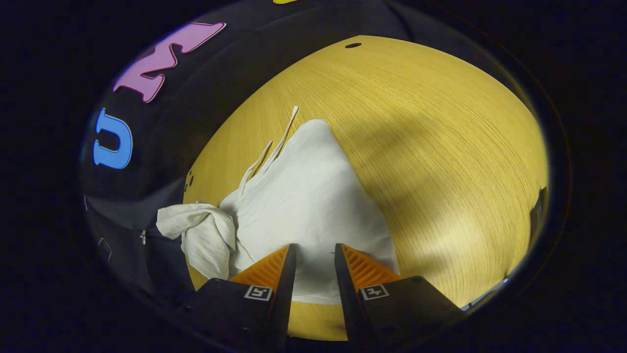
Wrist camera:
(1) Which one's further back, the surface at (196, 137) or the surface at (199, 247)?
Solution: The surface at (196, 137)
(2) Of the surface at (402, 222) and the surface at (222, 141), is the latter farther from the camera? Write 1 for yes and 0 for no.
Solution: 1
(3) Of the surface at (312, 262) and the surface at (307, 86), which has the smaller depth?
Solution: The surface at (312, 262)
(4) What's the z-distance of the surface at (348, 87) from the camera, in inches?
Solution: 8.4 inches
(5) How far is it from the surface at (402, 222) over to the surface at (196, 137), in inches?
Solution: 27.7 inches
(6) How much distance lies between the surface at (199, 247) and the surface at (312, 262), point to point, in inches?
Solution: 8.5 inches
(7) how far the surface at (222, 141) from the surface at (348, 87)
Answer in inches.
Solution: 16.8 inches
